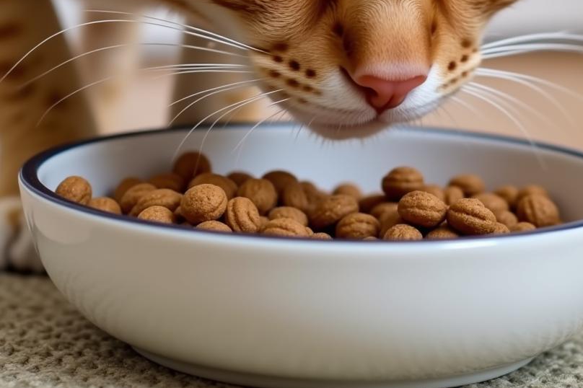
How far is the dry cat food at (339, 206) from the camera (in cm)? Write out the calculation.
Endpoints: (63, 181), (561, 219)
Actual size: about 11.0 cm
Size in pixels = sqrt((561 - 63)^2 + (219 - 181)^2) = 499 px
Focal length: about 1410 px
Distance = focal length * actual size / size in pixels = 1410 * 11.0 / 499 = 31.1 cm
